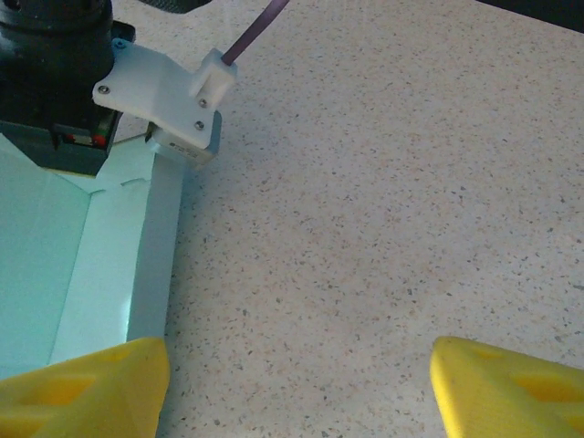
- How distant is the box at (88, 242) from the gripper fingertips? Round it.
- 27 cm
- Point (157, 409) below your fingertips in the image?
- yes
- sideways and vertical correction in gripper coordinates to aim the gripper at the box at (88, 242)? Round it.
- left: 18 cm; down: 8 cm
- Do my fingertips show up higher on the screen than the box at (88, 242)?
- no
